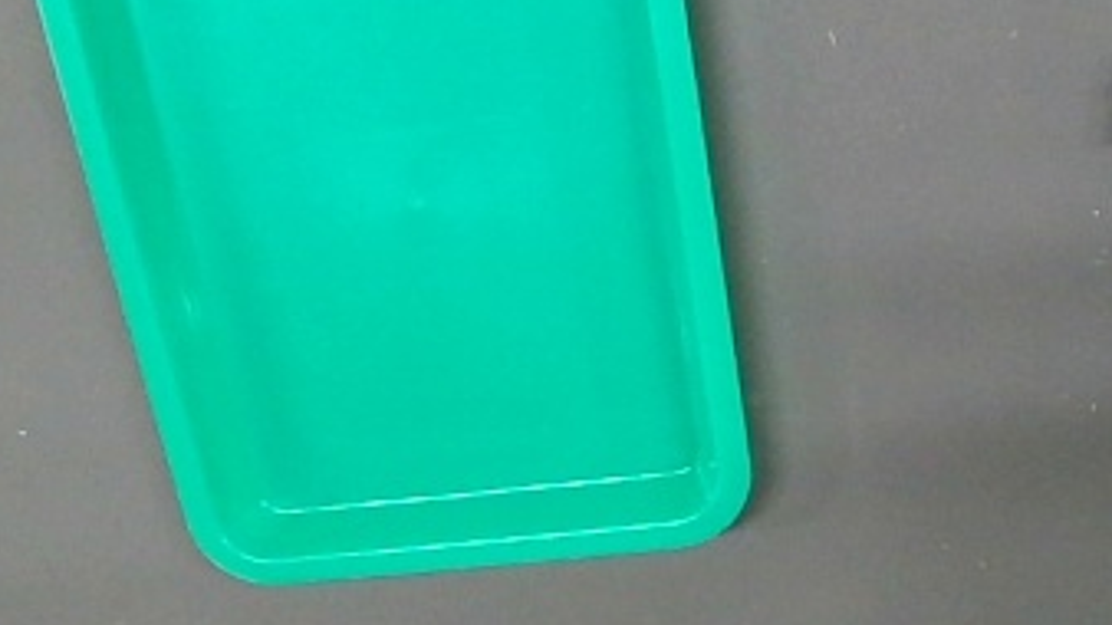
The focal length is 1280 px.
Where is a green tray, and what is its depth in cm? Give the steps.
Pixel: (403, 159)
Edges: (104, 232), (705, 132)
Size in the image = sqrt((705 - 104)^2 + (232 - 132)^2) = 609 px
Actual size ≈ 26.1 cm
Distance from the camera = focal length * actual size / size in the image = 1280 * 26.1 / 609 = 54.9 cm
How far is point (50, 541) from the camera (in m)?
0.632
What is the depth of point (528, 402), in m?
0.582
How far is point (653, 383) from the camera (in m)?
0.573
